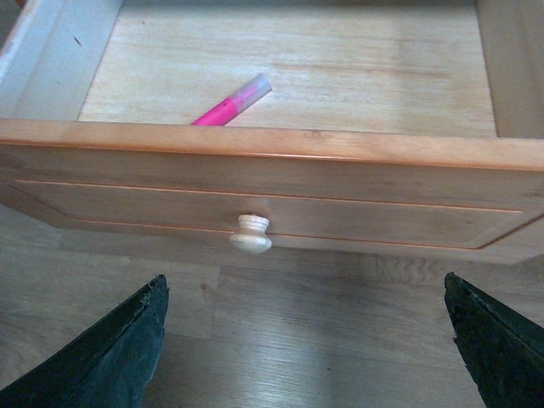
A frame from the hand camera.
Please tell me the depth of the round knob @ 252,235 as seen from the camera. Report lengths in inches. 7.6 in
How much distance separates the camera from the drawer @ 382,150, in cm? 13.0 cm
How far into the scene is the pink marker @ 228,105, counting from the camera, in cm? 26.4 cm
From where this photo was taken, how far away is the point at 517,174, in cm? 12.8 cm
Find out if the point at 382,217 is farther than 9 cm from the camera yes
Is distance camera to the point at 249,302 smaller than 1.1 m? yes
